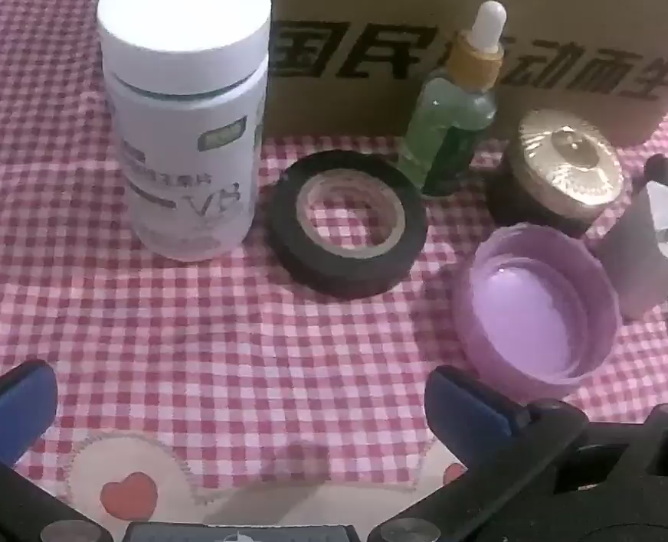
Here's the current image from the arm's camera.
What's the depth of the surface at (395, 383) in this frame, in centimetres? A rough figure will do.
21
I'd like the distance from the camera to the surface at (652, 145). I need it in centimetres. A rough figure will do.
31
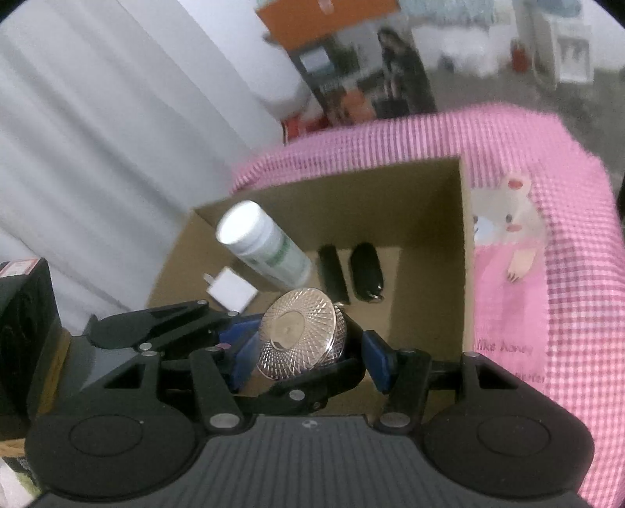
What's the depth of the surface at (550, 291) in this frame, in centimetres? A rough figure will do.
19
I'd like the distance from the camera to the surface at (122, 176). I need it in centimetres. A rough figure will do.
92
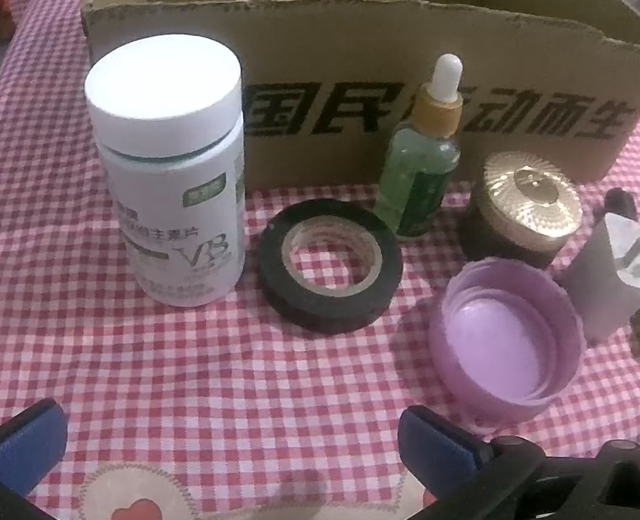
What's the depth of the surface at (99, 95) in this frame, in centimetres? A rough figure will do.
14
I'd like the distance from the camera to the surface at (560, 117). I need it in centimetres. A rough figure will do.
24
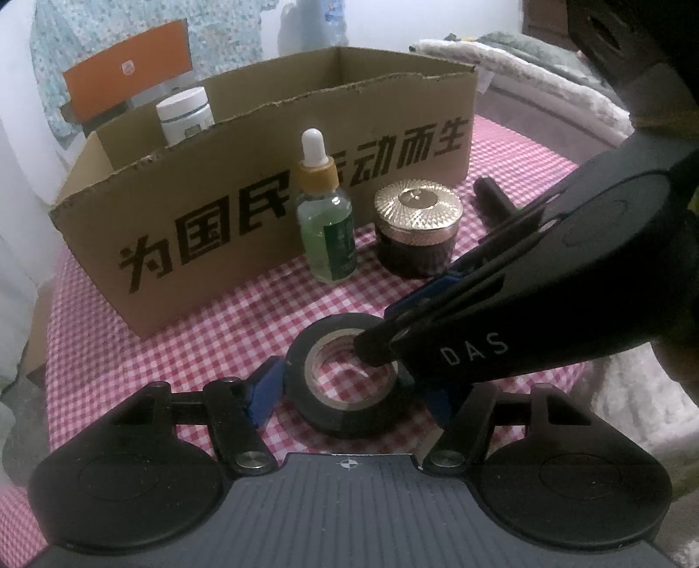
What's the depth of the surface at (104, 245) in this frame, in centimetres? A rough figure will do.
13
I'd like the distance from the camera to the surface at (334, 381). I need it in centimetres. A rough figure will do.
16
